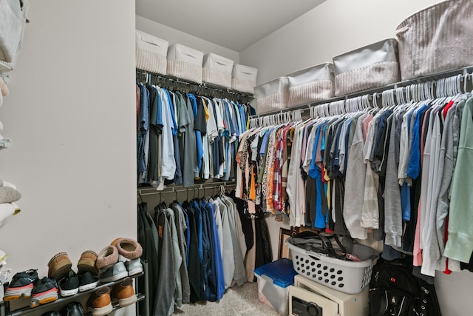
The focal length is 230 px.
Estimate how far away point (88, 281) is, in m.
1.037
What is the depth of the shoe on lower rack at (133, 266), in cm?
117.5
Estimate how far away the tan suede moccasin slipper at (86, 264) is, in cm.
107.6
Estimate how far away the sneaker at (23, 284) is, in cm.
91.1
